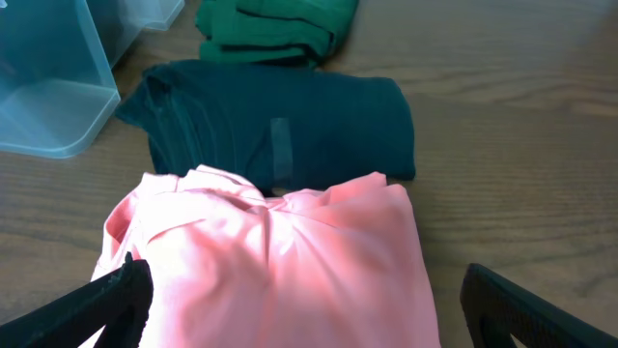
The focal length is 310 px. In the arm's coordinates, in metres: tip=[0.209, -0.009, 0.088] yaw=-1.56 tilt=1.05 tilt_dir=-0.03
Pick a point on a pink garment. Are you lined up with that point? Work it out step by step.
Pink garment: pixel (291, 271)
Where the gripper would land if lowered vertically: (296, 330)
Offset right in the picture ≈ -0.004 m
Offset up in the picture ≈ 0.027 m
Picture right, in the arm's axes = (cos(yaw), sin(yaw)) = (cos(-1.56), sin(-1.56)) = (0.011, -1.000)
Picture up, in the arm's axes = (-sin(yaw), cos(yaw)) = (1.000, 0.011)
Move = offset right × picture right + offset up × picture up = -0.004 × (0.011, -1.000) + 0.027 × (1.000, 0.011) = (0.027, 0.004) m
New position = tip + move = (0.209, -0.009) + (0.027, 0.004) = (0.236, -0.005) m
Distance to move = √(0.027² + 0.004²) = 0.027 m
Lined up (within 0.02 m)? 0.027 ≥ 0.02, so no
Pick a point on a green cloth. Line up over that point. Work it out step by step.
Green cloth: pixel (258, 30)
Where the gripper would land if lowered vertically: (296, 330)
Offset right in the picture ≈ -0.040 m
Offset up in the picture ≈ 0.236 m
Picture right, in the arm's axes = (cos(yaw), sin(yaw)) = (cos(-1.56), sin(-1.56)) = (0.011, -1.000)
Picture up, in the arm's axes = (-sin(yaw), cos(yaw)) = (1.000, 0.011)
Move = offset right × picture right + offset up × picture up = -0.040 × (0.011, -1.000) + 0.236 × (1.000, 0.011) = (0.236, 0.043) m
New position = tip + move = (0.209, -0.009) + (0.236, 0.043) = (0.445, 0.034) m
Distance to move = √(0.236² + 0.043²) = 0.240 m
Lined up before moving (within 0.02 m)? 0.240 ≥ 0.02, so no
